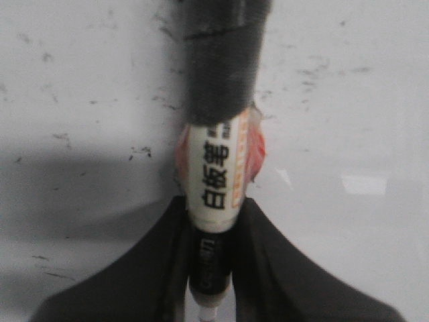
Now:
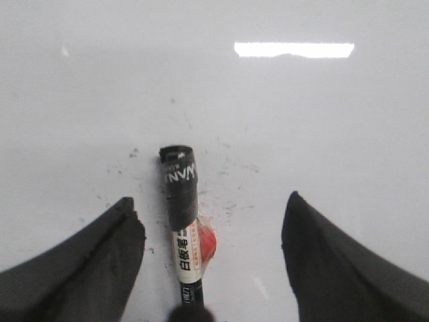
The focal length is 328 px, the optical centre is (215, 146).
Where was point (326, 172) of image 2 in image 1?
out of view
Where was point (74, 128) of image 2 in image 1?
out of view
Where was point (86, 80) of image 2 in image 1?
out of view
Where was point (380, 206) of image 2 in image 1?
out of view
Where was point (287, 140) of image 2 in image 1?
out of view
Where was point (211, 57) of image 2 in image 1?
out of view
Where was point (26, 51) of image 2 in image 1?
out of view
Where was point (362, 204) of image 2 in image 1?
out of view
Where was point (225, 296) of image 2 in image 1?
hidden
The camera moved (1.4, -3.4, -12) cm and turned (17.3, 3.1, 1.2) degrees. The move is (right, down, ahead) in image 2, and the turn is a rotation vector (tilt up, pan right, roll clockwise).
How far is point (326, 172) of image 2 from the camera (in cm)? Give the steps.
In image 1: out of view, so can't triangulate
Depth ≈ 22.2 cm
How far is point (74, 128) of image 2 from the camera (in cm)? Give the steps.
In image 1: out of view, so can't triangulate
Depth ≈ 21.1 cm
